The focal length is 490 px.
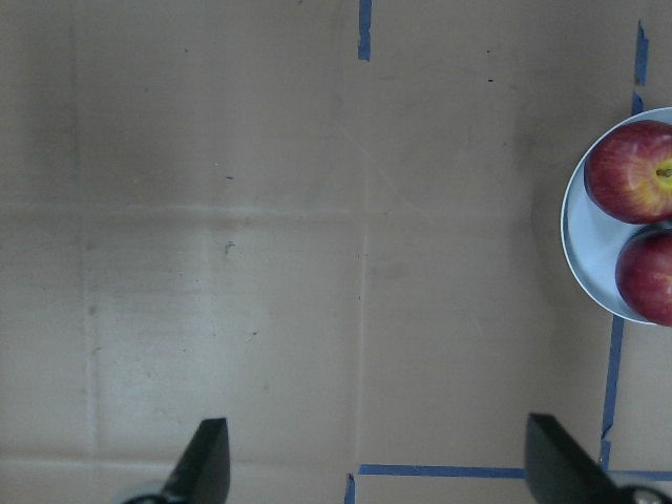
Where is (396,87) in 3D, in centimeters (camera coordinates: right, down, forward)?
(5.0, -14.0, 41.2)

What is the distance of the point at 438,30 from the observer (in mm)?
405

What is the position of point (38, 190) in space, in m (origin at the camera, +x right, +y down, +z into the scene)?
(-0.263, -0.056, 0.427)

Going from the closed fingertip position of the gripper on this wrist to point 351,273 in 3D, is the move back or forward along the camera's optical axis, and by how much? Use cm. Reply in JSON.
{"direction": "forward", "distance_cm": 27.4}

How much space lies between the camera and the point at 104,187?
1.399 feet

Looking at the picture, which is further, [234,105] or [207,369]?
[207,369]

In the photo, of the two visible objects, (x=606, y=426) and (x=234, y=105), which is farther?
(x=606, y=426)

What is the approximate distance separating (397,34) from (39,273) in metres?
0.377

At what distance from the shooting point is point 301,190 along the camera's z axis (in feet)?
1.394

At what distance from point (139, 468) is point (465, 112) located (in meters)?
0.442

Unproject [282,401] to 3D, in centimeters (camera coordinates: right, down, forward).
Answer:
(-5.0, 13.7, 45.1)

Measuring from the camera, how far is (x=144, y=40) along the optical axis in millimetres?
410

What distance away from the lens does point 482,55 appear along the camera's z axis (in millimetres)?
408

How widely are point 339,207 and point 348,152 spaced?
0.156 feet

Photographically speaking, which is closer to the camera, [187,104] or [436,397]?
[187,104]

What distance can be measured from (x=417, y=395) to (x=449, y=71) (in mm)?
287

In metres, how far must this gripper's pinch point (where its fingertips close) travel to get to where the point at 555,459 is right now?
0.057

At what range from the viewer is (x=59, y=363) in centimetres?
44.7

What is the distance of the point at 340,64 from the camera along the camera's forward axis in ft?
1.346

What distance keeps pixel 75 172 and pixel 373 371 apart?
0.317 metres

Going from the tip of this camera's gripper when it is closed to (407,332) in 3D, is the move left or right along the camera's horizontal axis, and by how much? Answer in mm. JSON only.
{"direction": "right", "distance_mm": 52}

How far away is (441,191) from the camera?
424 millimetres

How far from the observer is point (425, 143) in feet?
1.372

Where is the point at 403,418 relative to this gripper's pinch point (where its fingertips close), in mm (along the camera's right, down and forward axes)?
(49, 95, 291)

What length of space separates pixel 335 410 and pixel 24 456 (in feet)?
0.981
